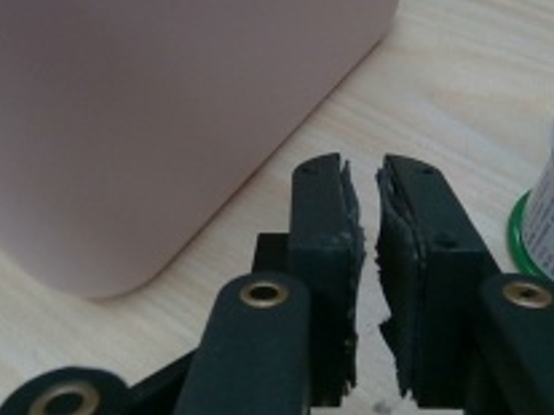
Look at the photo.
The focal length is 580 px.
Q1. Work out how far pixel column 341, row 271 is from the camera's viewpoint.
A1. 7.7 cm.

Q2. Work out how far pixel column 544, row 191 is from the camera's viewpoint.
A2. 13.1 cm.

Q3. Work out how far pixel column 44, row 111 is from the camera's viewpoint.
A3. 10.0 cm.

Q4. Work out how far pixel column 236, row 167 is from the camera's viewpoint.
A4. 16.0 cm.

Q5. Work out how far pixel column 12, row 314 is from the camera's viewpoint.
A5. 15.7 cm.

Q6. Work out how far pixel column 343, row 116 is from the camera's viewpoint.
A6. 18.3 cm.

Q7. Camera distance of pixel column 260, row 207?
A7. 16.8 cm.

